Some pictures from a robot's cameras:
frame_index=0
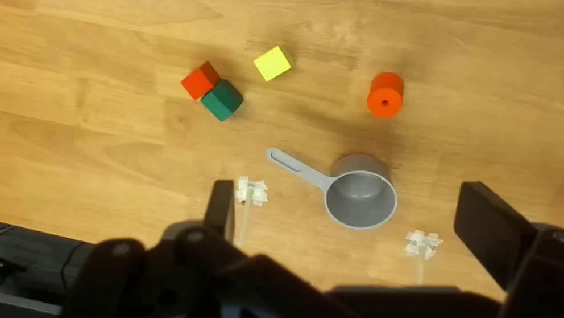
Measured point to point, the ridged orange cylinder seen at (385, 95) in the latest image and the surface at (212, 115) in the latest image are 22.3 cm apart.
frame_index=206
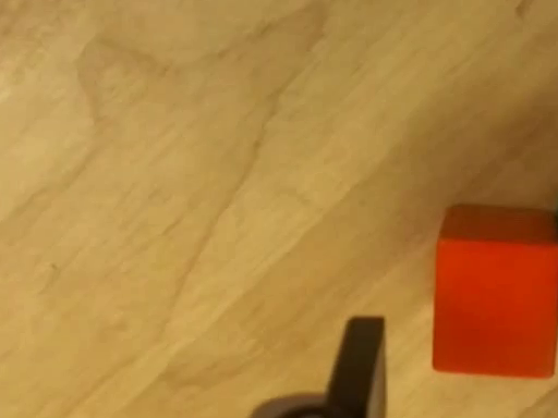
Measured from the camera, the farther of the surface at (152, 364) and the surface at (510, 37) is the surface at (152, 364).
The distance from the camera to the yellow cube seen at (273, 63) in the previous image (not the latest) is 47.0 cm.
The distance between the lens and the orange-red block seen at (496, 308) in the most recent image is 16.9 cm.
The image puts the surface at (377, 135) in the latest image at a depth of 20.2 cm.
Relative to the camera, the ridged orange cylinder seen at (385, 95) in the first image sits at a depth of 45.5 cm.
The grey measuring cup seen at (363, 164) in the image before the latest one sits 51.1 cm from the camera.
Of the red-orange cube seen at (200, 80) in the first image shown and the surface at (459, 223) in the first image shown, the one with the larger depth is the red-orange cube seen at (200, 80) in the first image shown.
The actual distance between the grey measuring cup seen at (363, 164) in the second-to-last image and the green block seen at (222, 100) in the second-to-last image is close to 18.7 cm.
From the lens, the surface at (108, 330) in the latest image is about 23.6 cm away.
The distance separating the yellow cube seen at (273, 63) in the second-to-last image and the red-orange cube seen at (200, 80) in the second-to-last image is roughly 8.8 cm.
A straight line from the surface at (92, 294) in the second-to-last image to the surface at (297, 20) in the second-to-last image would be 42.9 cm long.
